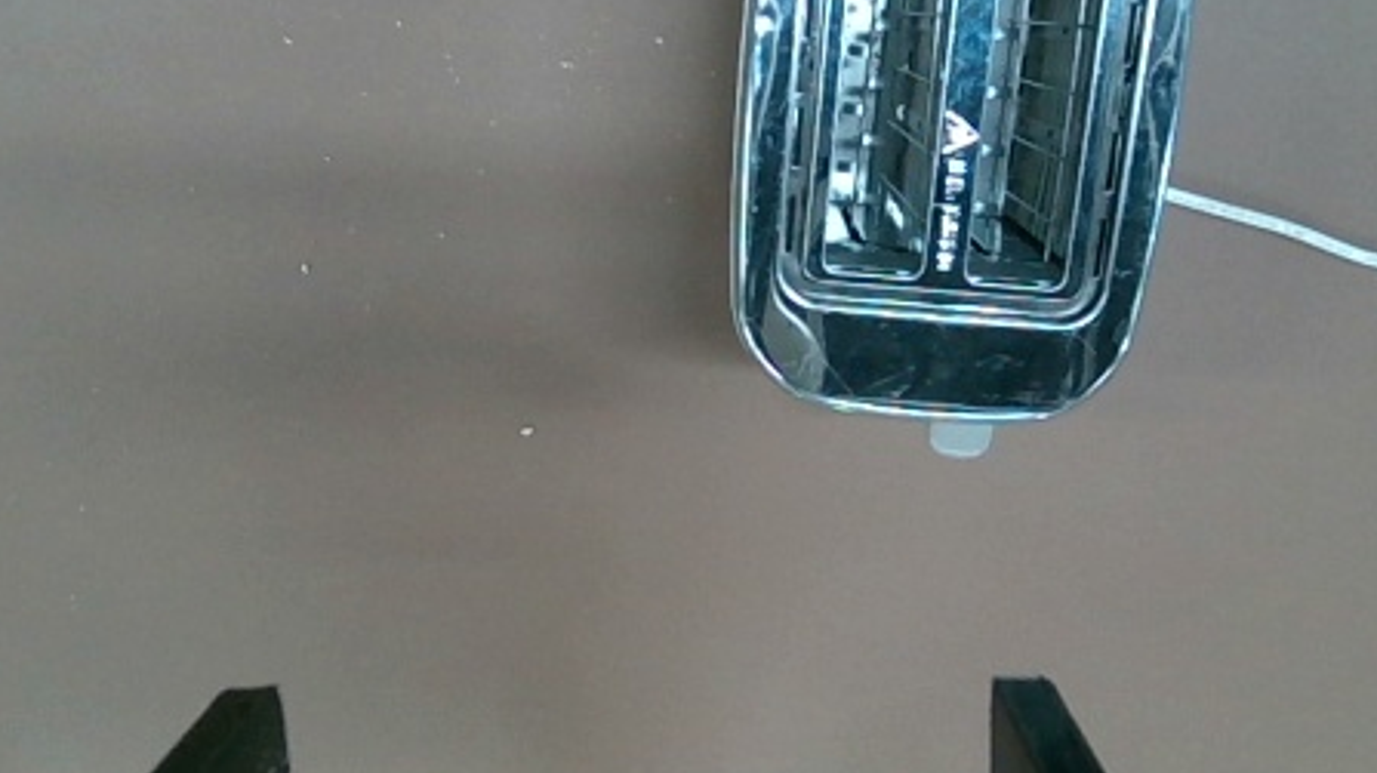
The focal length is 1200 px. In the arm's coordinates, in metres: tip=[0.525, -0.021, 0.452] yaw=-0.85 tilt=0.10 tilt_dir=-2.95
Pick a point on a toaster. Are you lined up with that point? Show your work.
Toaster: pixel (965, 143)
Where the gripper would land: (733, 207)
Error right in the image ≈ 0.088 m
Error up in the image ≈ 0.050 m
Image right, in the arm's axes = (cos(yaw), sin(yaw)) = (cos(-0.85), sin(-0.85)) = (0.660, -0.751)
Image up, in the arm's axes = (-sin(yaw), cos(yaw)) = (0.751, 0.660)
Move = error right · image right + error up · image up = 0.088 · (0.660, -0.751) + 0.050 · (0.751, 0.660) = (0.096, -0.033) m
Goal = tip + move = (0.525, -0.021) + (0.096, -0.033) = (0.621, -0.054) m
Length of the move = √(0.096² + (-0.033)²) = 0.102 m
Lined up (within 0.02 m)? 0.102 ≥ 0.02, so no
